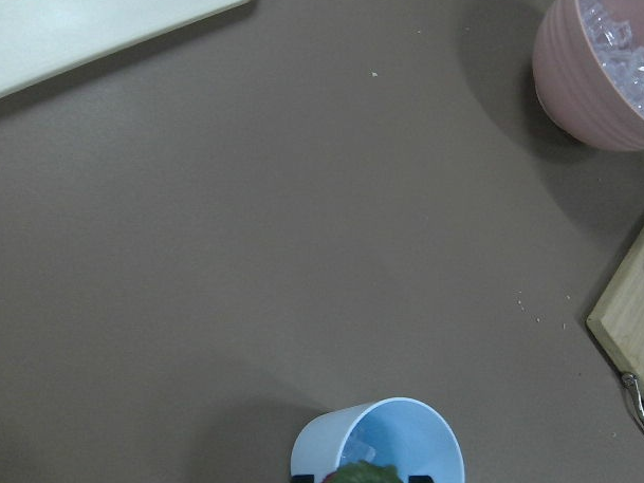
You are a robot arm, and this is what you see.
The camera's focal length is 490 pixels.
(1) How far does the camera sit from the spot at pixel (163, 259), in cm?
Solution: 30.4 cm.
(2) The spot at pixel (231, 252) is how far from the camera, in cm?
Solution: 32.4 cm.
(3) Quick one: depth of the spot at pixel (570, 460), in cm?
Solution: 39.8 cm.
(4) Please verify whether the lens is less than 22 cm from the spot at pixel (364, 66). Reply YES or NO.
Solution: NO.
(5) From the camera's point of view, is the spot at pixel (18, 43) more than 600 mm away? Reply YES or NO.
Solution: NO.
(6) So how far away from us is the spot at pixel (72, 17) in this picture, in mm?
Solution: 322 mm.
